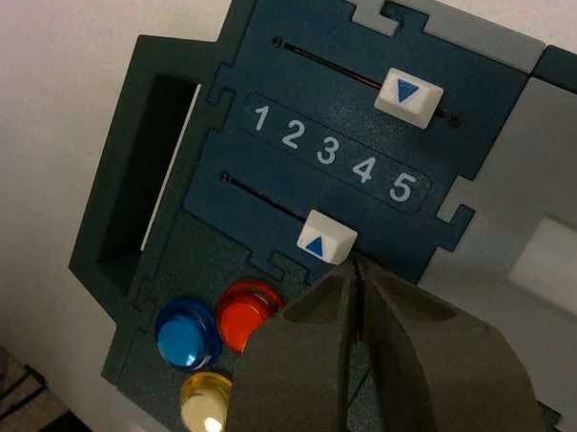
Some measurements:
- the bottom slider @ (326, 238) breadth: 1.8 centimeters
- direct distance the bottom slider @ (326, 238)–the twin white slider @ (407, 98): 5.4 centimeters
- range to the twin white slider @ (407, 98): 12.5 centimeters
